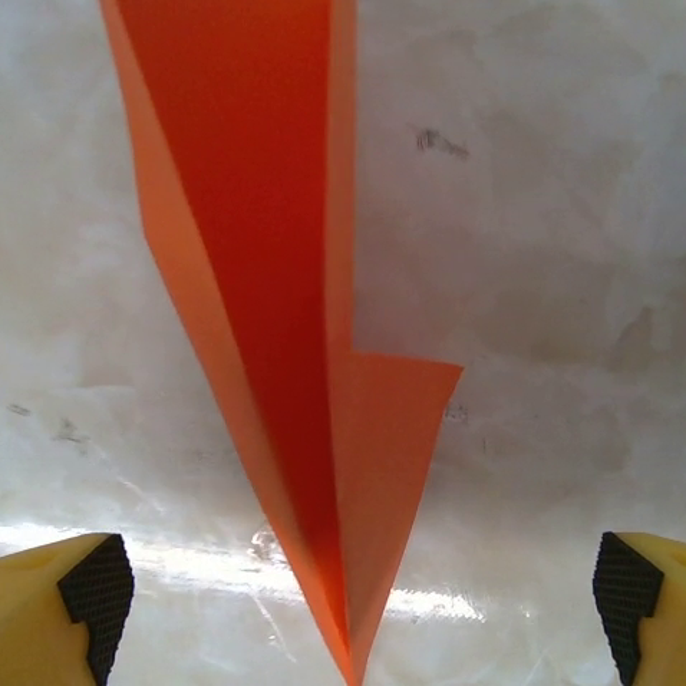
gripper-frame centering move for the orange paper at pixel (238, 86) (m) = 0.032 left, then 0.070 up
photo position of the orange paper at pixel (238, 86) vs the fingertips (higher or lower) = higher
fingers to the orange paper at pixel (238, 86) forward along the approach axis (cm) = 9.2
